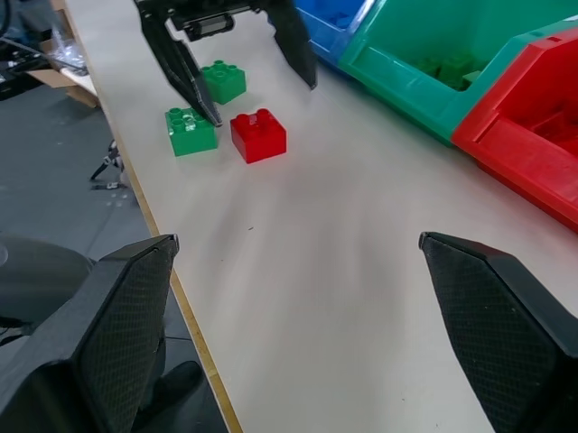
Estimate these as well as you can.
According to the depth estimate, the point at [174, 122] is 257 millimeters from the camera.
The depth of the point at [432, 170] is 247 millimeters.
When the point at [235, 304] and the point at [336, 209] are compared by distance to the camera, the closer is the point at [235, 304].
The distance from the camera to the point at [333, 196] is 235 millimeters.
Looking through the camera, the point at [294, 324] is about 176 millimeters away.
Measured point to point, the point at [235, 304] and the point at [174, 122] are 144 millimeters apart.
